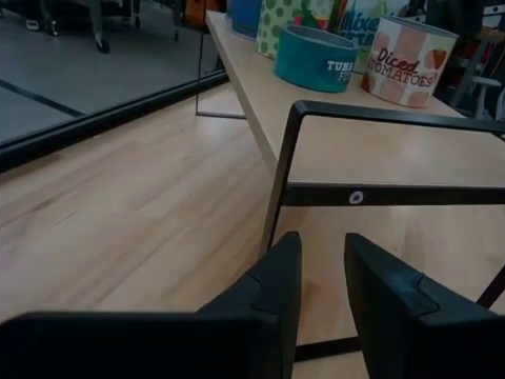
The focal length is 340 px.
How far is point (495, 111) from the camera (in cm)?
306.2
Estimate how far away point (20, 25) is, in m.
3.08
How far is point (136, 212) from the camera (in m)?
0.32
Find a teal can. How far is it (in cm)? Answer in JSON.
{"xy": [315, 59], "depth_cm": 24.3}
